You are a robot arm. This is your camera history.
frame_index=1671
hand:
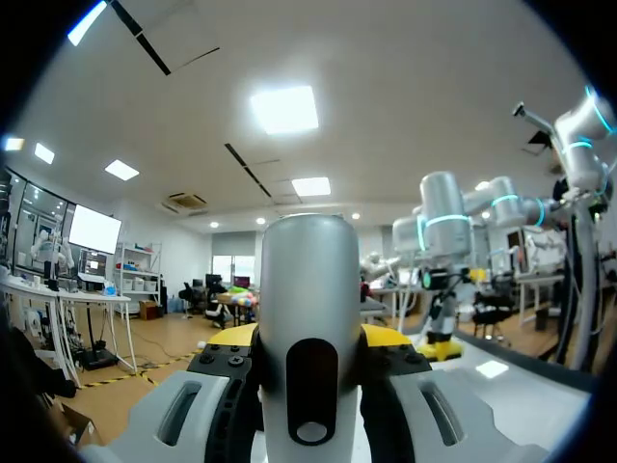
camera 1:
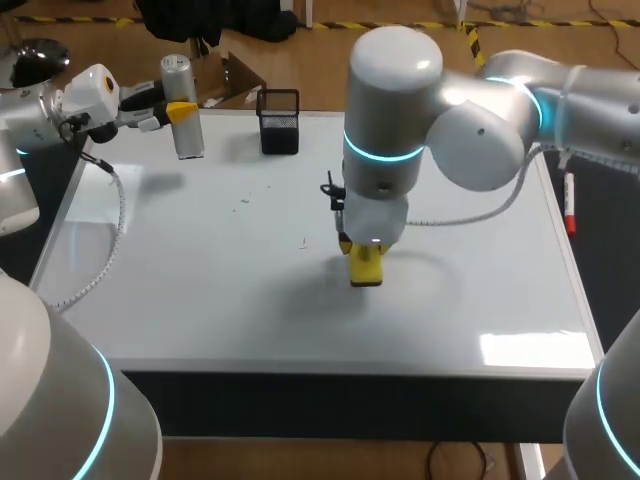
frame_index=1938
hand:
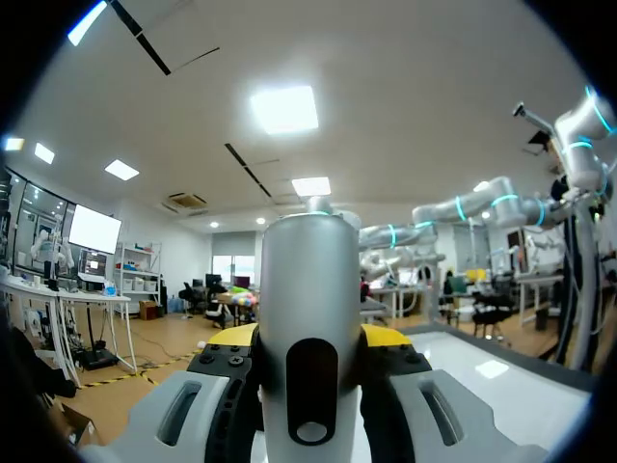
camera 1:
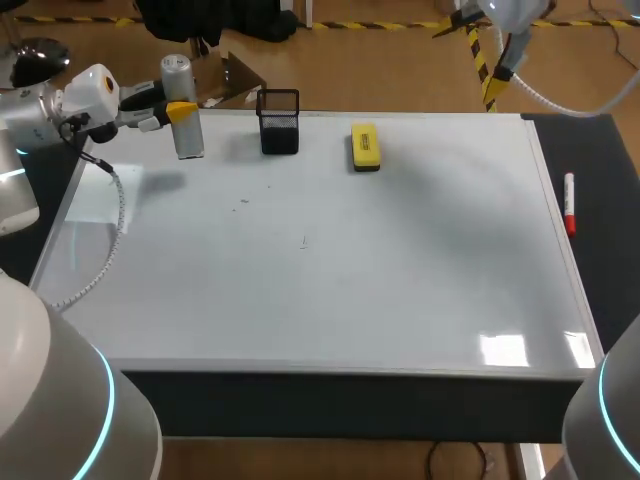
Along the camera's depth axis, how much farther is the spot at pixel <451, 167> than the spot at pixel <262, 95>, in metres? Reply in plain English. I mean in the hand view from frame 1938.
by 1.12 m
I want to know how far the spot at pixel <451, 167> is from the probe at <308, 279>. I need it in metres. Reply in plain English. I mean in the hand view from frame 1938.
About 3.59 m apart.
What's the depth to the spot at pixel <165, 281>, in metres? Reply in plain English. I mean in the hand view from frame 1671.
Estimated at 4.03 m.
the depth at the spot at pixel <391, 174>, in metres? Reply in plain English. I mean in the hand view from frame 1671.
Looks like 3.04 m.
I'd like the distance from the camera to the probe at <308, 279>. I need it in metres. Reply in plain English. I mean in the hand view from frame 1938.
About 0.08 m from the camera.
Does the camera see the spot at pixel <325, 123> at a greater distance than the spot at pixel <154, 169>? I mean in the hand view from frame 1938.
No
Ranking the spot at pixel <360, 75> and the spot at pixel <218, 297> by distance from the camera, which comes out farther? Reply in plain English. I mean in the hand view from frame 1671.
My answer is the spot at pixel <218, 297>.
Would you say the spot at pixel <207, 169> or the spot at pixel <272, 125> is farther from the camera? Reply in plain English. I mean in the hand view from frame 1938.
My answer is the spot at pixel <207, 169>.
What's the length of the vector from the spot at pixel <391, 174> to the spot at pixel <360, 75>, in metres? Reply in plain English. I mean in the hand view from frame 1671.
Close to 1.93 m.
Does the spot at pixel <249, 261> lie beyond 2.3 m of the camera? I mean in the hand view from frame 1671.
Yes
